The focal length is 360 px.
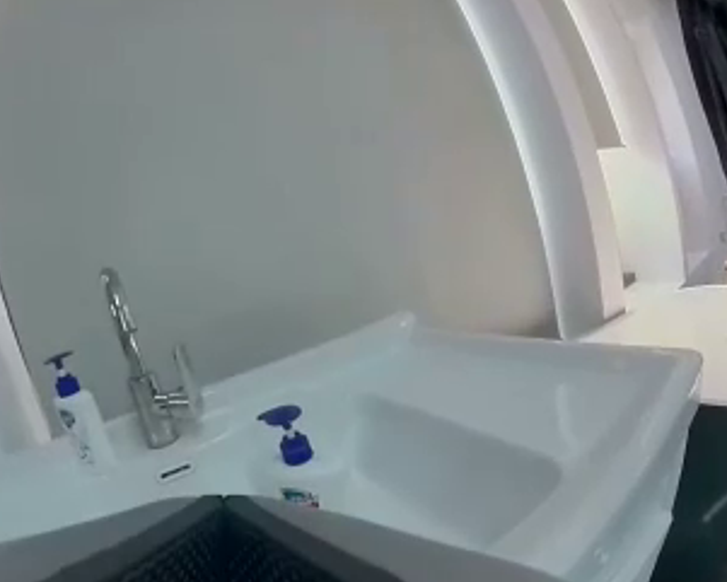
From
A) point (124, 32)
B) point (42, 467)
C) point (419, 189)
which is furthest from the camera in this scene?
point (419, 189)

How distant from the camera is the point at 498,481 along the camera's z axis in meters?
0.356

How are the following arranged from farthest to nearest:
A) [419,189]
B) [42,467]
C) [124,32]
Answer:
[419,189] → [124,32] → [42,467]

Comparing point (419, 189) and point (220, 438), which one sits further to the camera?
point (419, 189)

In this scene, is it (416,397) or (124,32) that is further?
(124,32)

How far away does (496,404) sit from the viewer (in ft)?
1.429

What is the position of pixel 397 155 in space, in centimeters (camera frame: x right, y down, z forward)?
(10.0, -35.5, 97.4)

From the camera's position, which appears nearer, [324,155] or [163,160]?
[163,160]

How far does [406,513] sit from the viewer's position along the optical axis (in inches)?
16.83

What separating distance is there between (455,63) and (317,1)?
50.5cm

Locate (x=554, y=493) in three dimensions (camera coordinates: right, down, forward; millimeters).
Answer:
(167, 160, 284)

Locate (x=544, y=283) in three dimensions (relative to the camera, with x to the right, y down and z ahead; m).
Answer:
(0.664, -0.029, 1.369)

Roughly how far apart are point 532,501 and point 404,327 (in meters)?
0.452

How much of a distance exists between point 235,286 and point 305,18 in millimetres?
733

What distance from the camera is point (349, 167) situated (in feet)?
2.892

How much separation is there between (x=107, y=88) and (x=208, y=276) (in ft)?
1.494

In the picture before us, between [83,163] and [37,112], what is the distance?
15.3 centimetres

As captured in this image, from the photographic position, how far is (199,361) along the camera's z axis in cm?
65.8

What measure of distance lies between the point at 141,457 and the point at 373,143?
868mm

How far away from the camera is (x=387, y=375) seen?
1.932 ft

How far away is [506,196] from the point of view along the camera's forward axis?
1244mm

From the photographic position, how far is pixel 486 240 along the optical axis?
1.170 metres

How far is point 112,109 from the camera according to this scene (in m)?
0.567
